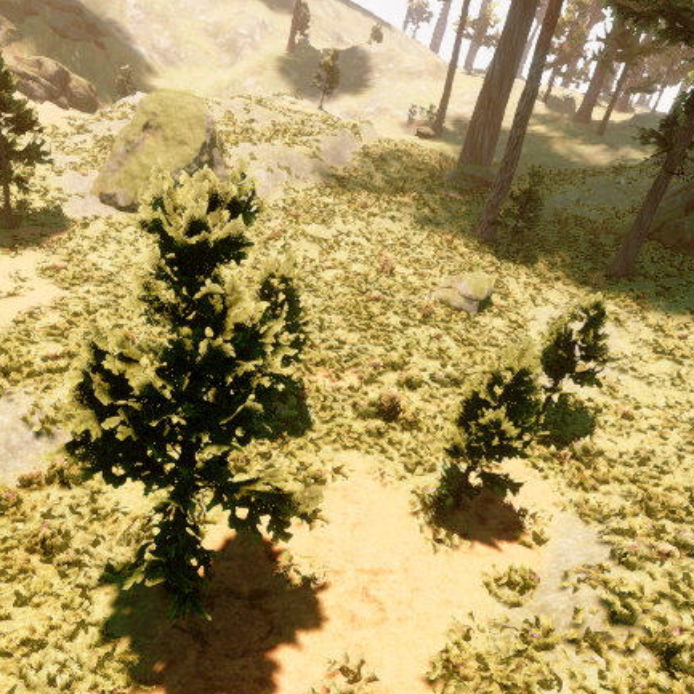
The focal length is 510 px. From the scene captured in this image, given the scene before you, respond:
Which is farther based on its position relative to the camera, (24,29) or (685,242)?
(24,29)

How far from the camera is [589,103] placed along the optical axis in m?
43.6

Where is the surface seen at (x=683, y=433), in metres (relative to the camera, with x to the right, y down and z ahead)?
(8.32, 2.20, 12.59)

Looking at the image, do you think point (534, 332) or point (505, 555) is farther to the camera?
point (534, 332)

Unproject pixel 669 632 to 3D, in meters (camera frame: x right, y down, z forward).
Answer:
(4.73, 4.20, 7.10)

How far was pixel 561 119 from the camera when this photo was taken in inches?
1772

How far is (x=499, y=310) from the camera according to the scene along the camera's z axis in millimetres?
18304

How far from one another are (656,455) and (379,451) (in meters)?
6.61

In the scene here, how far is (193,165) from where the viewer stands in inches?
894

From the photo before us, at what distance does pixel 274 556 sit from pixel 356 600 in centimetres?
161

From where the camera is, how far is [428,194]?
28213 mm

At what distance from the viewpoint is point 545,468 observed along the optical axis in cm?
1211

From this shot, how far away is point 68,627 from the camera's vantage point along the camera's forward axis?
270 inches

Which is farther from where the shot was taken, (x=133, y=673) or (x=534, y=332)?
(x=534, y=332)

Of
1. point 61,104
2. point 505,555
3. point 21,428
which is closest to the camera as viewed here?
point 505,555

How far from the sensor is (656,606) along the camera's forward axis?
24.3 feet

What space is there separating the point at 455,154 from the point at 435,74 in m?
21.5

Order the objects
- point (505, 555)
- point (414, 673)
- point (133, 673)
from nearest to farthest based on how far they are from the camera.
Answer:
point (133, 673) < point (414, 673) < point (505, 555)

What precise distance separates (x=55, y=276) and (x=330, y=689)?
52.0ft

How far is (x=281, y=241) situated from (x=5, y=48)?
33.4m

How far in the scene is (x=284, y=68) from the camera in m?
51.8

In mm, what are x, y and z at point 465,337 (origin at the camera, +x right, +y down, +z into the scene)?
(3685, -213, 16160)

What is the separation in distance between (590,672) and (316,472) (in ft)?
19.0
